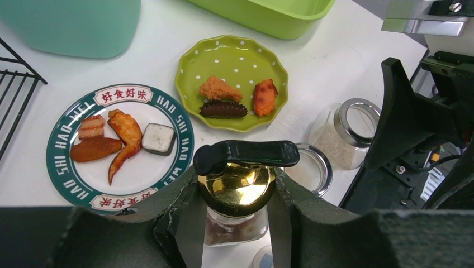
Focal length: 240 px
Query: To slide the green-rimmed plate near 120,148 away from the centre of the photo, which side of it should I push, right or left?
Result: Right.
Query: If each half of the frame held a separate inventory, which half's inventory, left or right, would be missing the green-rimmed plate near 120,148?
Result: Right.
